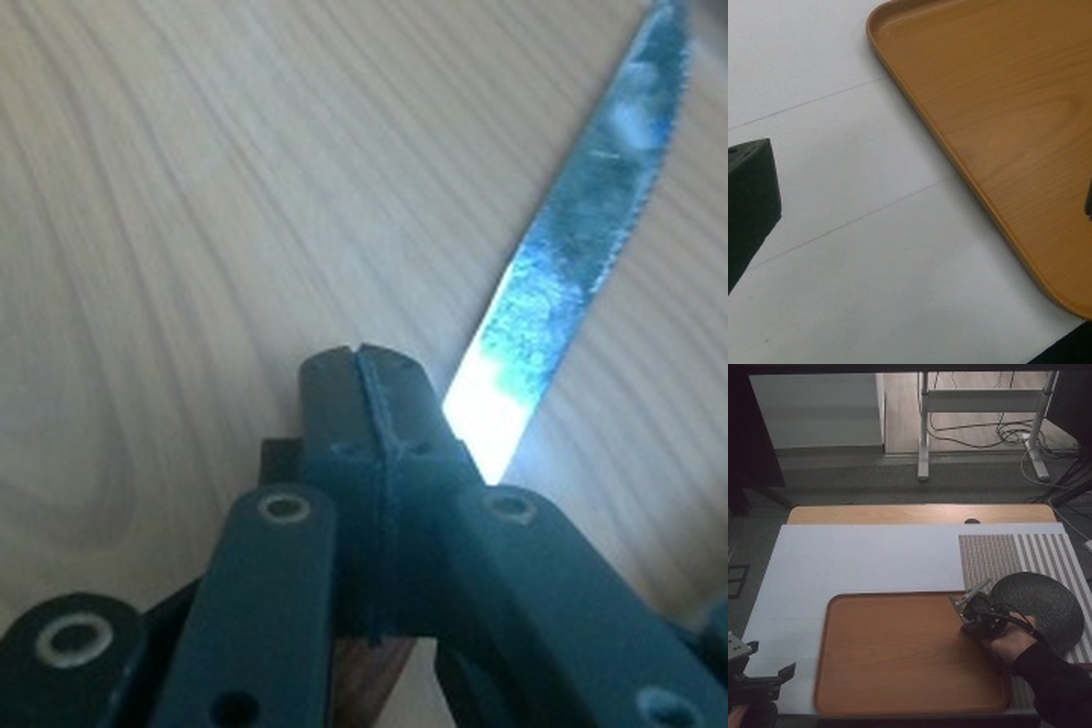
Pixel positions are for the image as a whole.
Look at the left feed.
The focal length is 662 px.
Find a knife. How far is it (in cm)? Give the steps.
Location: (562, 241)
Edge pixels: (536, 216), (614, 256)
Size in the image = sqrt((614 - 536)^2 + (256 - 216)^2) = 88 px
Real size ≈ 1.5 cm
Distance from the camera = focal length * real size / size in the image = 662 * 1.5 / 88 = 11.3 cm
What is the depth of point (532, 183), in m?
0.117
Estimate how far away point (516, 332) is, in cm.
11.4
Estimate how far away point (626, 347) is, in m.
0.114
